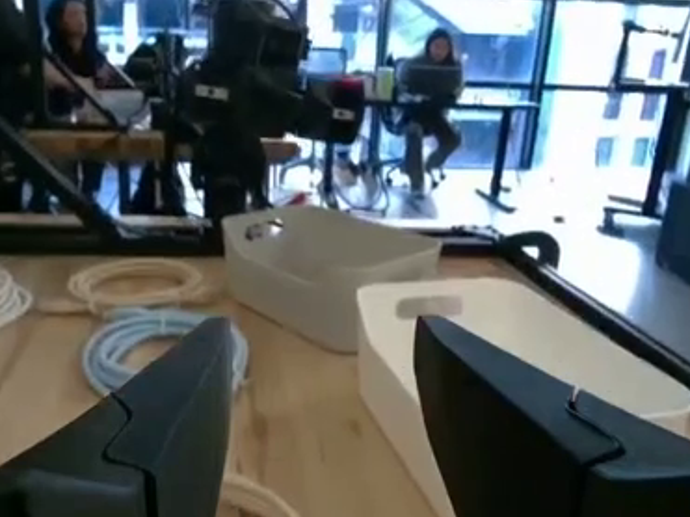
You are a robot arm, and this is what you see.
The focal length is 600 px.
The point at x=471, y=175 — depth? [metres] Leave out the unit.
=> 4.795
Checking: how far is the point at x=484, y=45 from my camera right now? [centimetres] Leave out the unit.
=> 456.4
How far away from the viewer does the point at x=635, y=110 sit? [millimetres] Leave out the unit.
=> 4661
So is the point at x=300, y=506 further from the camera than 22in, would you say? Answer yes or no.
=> No.
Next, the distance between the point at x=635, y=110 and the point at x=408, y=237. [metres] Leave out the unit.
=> 4.661
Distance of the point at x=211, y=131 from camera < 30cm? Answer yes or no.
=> No.
